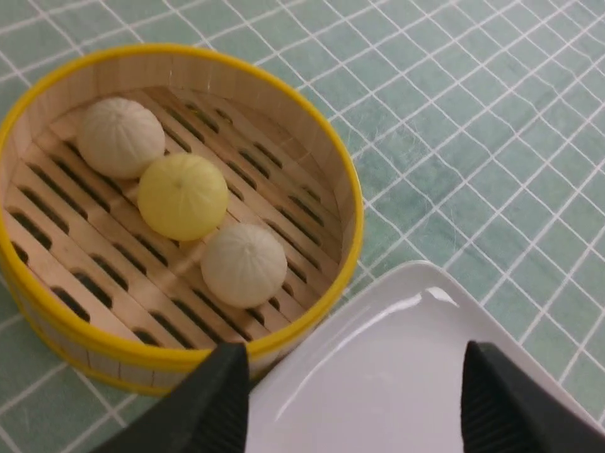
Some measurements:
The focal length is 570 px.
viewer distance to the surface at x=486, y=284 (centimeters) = 43.9
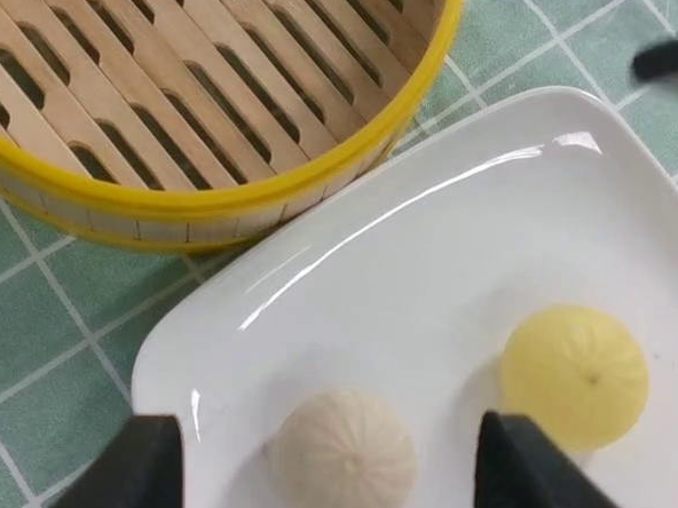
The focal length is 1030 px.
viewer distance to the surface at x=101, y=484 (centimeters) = 9.7
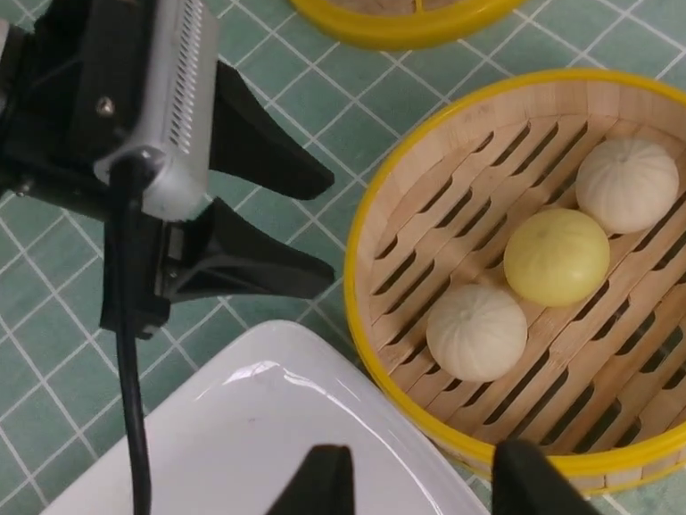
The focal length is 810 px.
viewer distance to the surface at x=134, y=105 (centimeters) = 24.5
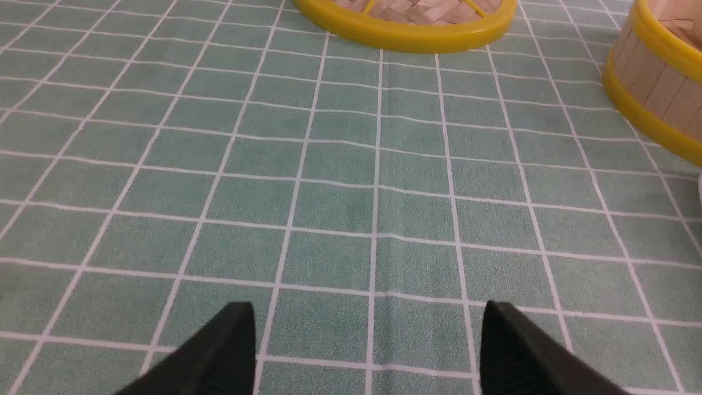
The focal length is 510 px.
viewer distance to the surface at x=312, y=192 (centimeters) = 31.8
